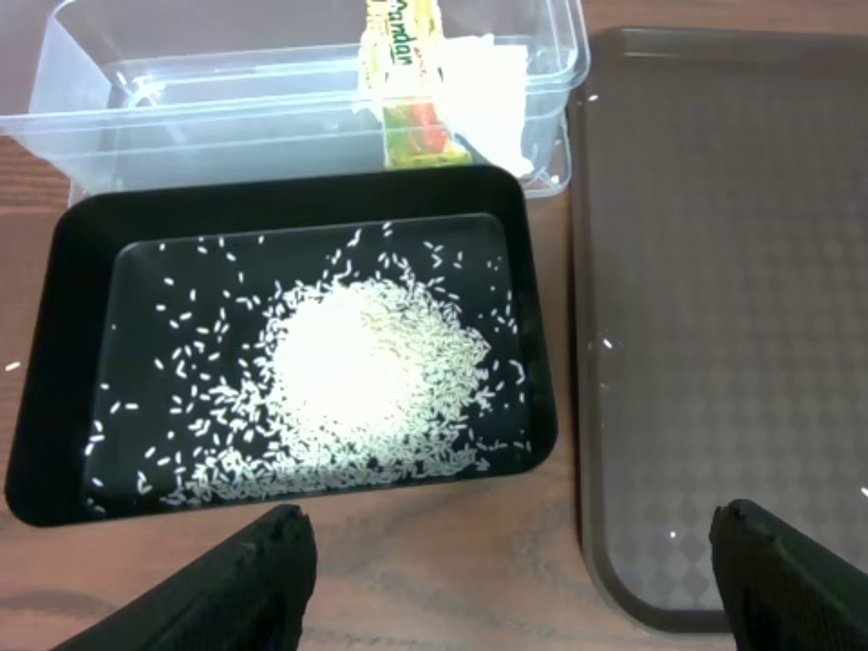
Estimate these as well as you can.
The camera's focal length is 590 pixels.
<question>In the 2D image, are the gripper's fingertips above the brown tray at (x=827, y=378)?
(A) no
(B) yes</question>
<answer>(A) no</answer>
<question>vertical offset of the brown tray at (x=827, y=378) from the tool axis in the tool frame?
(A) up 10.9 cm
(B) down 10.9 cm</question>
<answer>(B) down 10.9 cm</answer>
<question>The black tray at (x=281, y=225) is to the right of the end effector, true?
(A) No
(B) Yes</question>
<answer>(A) No</answer>
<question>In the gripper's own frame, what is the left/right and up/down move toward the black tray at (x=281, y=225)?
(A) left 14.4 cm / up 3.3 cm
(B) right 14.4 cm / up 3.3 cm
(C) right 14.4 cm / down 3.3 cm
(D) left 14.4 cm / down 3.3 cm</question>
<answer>(D) left 14.4 cm / down 3.3 cm</answer>
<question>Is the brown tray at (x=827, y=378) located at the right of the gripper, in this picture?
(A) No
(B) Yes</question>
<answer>(B) Yes</answer>
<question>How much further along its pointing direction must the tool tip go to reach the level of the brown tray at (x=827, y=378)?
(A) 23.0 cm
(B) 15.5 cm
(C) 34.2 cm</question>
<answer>(A) 23.0 cm</answer>
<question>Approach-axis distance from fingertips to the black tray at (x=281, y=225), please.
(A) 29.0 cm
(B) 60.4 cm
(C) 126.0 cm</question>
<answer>(A) 29.0 cm</answer>
